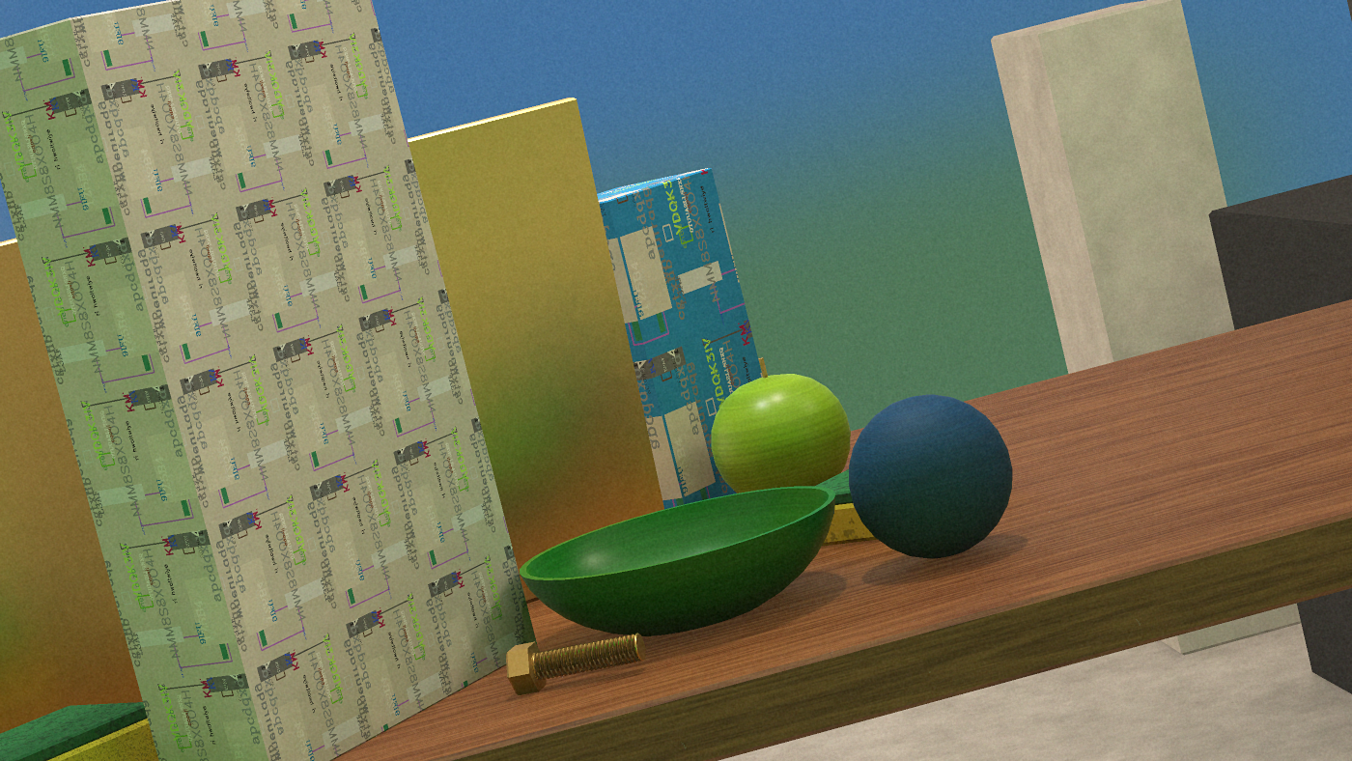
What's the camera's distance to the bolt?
Its depth is about 4 ft.
